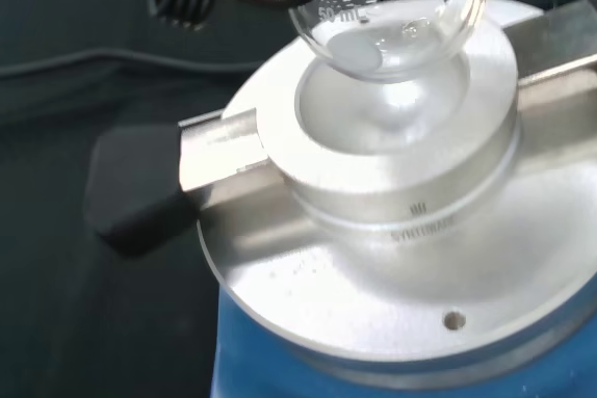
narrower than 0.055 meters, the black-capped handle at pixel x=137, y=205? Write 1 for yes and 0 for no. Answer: 1
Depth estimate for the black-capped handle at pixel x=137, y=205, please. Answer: Estimated at 0.188 meters.
